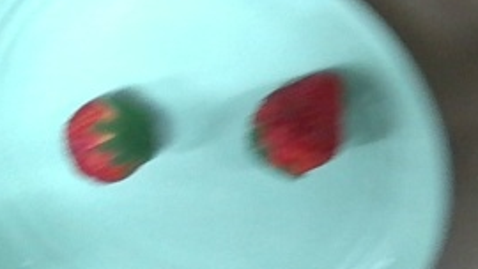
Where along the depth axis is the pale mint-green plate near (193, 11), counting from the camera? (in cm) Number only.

24.4

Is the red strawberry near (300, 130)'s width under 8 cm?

yep

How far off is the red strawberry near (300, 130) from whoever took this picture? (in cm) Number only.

23.3

